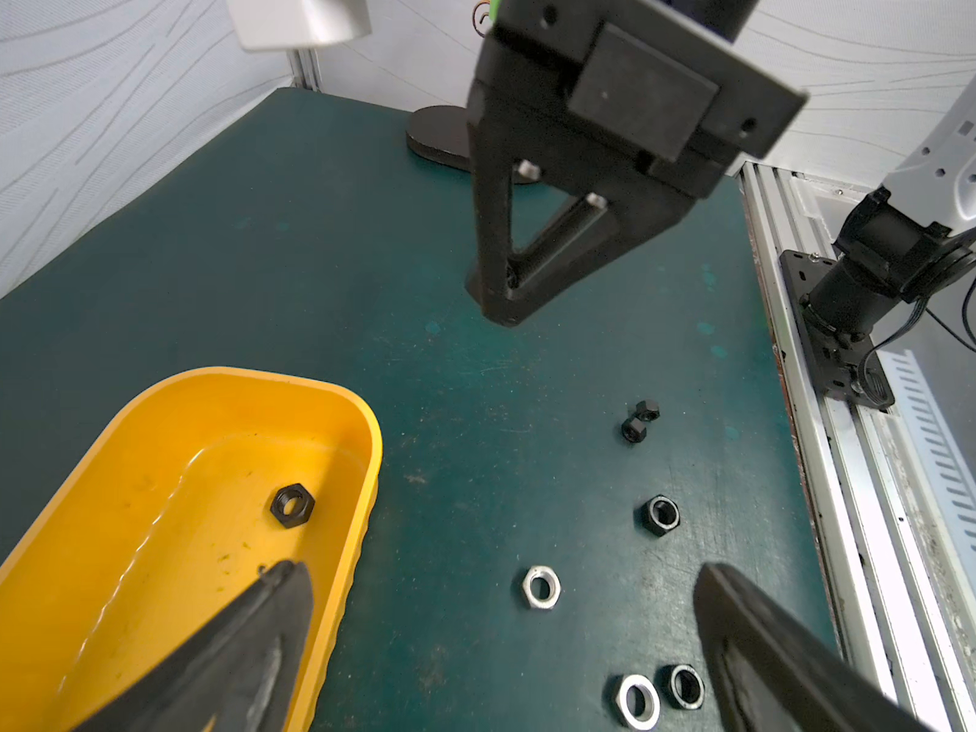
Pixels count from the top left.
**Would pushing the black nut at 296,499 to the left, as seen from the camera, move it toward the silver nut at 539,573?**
no

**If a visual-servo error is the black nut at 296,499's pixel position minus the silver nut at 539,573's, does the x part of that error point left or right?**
left

